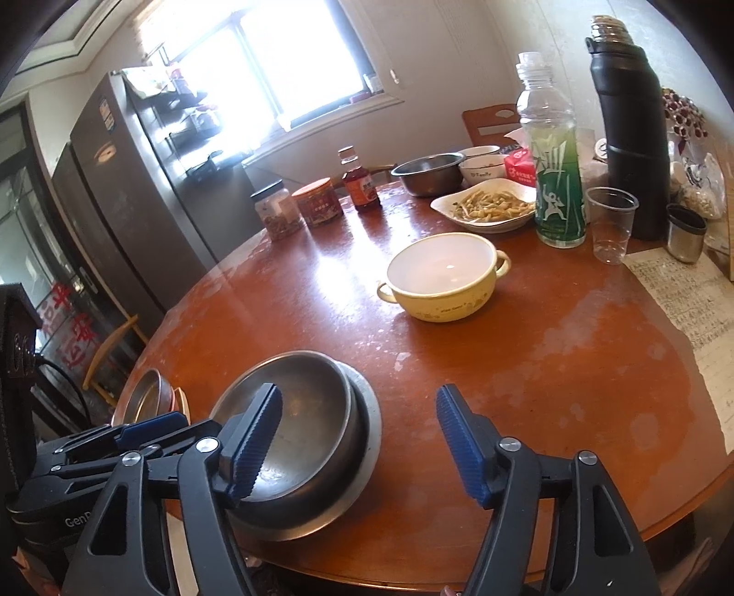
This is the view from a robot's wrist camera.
depth of the white bowl at (482, 170)
Report lengths in cm. Round it.
Answer:
~42 cm
Looking at this photo, what's the depth of the spot at (276, 151)? Report lengths in cm. Round it.
Answer:
~129 cm
Who's closer to the camera, the spot at (503, 124) or the spot at (258, 510)?
Answer:
the spot at (258, 510)
nearer the camera? the spot at (524, 515) or the spot at (572, 148)
Answer:
the spot at (524, 515)
depth of the spot at (500, 195)
Report lengths in cm. Round it.
Answer:
~40 cm
What depth does the camera see the spot at (417, 335) at? Report lengths in cm. Round it.
Answer:
~27 cm
Roughly how far is the spot at (258, 510) from the white bowl at (482, 170) in the actual scene? Report lengths in cm. Round it.
Answer:
~55 cm
how far apart the spot at (524, 515) and the spot at (572, 148)
Report lengths in cm. Round it.
Answer:
~32 cm
